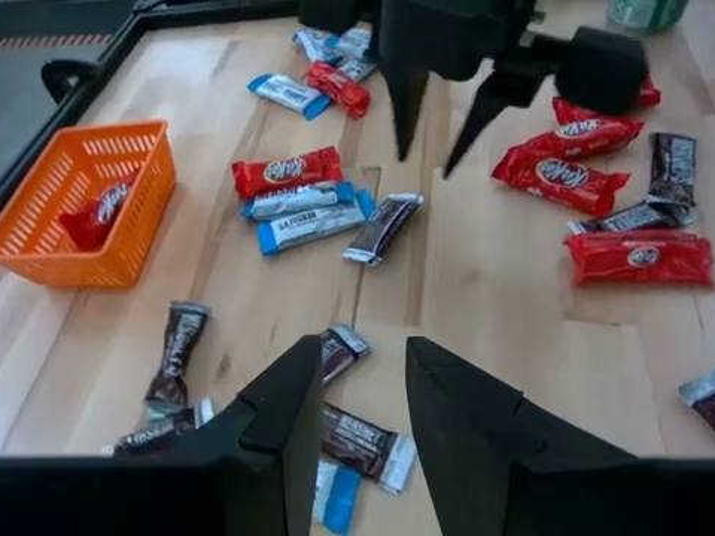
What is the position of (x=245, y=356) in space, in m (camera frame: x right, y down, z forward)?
(-0.078, 0.061, 0.326)

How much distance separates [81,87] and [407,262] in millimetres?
464

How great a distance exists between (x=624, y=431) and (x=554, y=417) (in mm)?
243

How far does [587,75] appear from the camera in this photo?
0.243 metres

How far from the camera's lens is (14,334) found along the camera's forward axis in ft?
1.184

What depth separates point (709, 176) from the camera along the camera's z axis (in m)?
0.373

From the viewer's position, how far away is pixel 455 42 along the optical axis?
21.2cm

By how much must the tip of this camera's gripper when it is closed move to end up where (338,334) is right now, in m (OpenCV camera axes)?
(-0.015, 0.024, 0.210)

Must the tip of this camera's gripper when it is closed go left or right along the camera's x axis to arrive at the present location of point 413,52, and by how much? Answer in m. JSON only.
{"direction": "right", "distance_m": 0.023}

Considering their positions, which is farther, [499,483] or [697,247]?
[697,247]

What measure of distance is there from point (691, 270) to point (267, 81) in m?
0.417

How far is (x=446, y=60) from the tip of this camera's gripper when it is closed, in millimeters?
161

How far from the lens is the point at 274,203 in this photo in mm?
389

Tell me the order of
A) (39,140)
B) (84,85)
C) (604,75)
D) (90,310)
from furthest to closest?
1. (84,85)
2. (39,140)
3. (90,310)
4. (604,75)

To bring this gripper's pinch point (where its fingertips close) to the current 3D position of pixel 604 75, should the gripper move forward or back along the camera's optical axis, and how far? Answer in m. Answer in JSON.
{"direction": "forward", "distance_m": 0.130}

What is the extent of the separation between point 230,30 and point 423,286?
0.468 m

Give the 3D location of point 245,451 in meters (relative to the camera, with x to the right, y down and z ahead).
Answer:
(-0.014, 0.022, 0.057)

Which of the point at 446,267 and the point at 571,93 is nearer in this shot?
the point at 571,93

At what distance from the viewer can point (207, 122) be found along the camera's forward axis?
1.630 ft

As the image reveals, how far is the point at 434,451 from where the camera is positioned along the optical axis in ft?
0.286

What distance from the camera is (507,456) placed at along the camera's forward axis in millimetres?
62

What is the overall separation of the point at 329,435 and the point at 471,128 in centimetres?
19.9

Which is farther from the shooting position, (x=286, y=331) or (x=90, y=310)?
(x=90, y=310)

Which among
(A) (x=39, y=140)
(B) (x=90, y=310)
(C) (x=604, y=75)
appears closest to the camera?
(C) (x=604, y=75)

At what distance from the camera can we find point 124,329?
351 millimetres

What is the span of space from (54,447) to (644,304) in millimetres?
392

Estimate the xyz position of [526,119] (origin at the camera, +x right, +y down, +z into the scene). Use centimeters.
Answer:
(14.7, -13.0, 43.6)
